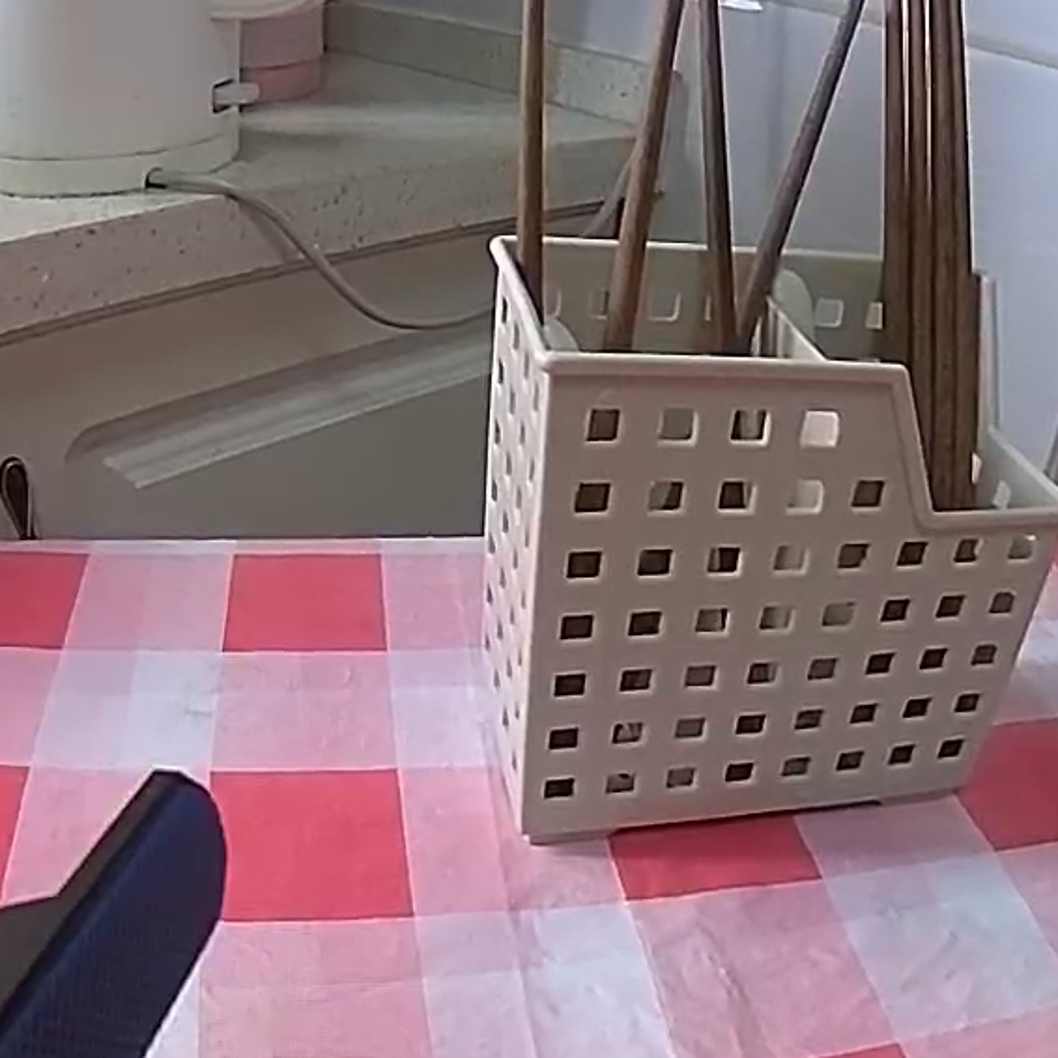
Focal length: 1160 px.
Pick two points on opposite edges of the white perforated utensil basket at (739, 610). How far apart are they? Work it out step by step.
Physical size ≈ 15.8 cm
Edge pixels: (772, 811), (787, 261)
Size in pixels = √((787 − 772)² + (811 − 261)²) = 550 px
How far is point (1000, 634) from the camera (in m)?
0.317
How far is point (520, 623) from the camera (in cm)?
28.3
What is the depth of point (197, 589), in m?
0.385
